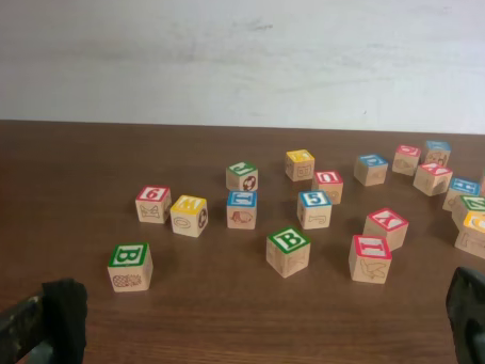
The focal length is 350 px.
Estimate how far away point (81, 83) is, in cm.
60.6
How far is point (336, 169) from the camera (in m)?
0.499
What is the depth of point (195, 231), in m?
0.367
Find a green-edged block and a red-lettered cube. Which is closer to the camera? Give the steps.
Green-edged block: pixel (129, 255), depth ≈ 30.2 cm
Red-lettered cube: pixel (152, 202), depth ≈ 38.2 cm
Comparison: 30.2 < 38.2
Answer: green-edged block
